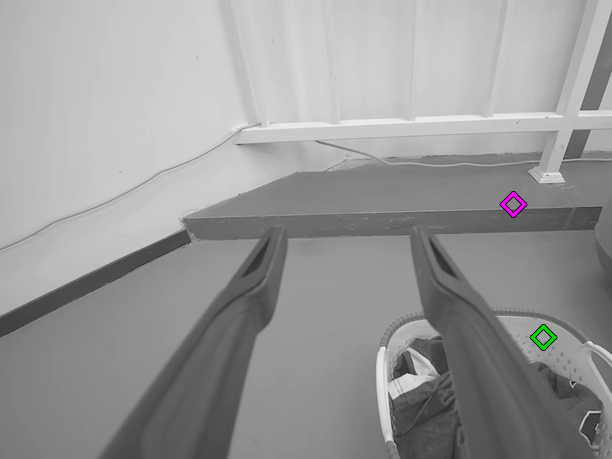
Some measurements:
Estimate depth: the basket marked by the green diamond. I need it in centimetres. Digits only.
41.5
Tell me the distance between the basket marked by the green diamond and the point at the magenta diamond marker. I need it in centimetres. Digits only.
40.0
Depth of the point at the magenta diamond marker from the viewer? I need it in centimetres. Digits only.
70.8
